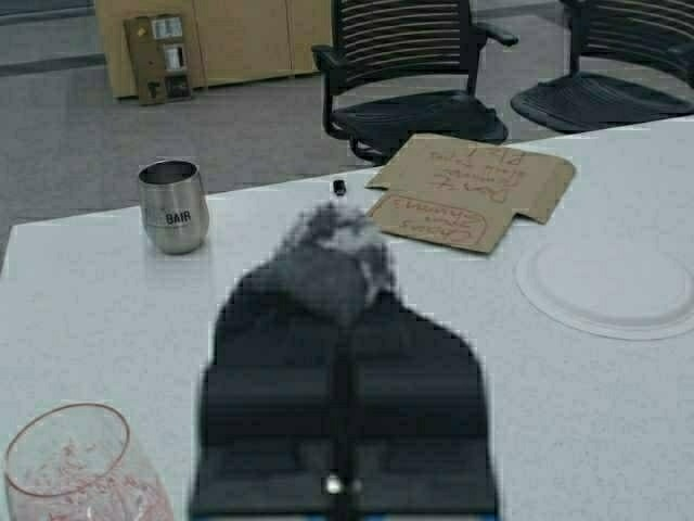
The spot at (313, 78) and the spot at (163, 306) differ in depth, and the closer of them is the spot at (163, 306).
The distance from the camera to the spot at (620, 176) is 40.4 inches.
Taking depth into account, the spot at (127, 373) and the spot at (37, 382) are 3.4 inches apart.
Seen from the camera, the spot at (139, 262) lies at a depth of 33.7 inches.
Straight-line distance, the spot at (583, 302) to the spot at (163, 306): 18.4 inches.
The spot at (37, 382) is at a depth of 26.7 inches.
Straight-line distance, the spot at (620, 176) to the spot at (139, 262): 27.1 inches.
